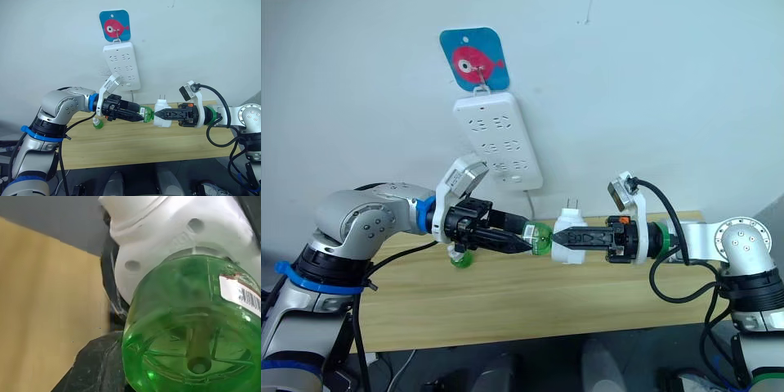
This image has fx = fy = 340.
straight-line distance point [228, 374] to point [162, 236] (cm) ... 4.8
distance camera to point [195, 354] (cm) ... 8.9
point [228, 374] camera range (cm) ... 8.9
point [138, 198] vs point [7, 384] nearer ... point [138, 198]
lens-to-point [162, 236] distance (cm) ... 11.0
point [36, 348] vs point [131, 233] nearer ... point [131, 233]
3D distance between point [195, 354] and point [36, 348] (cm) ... 37.0
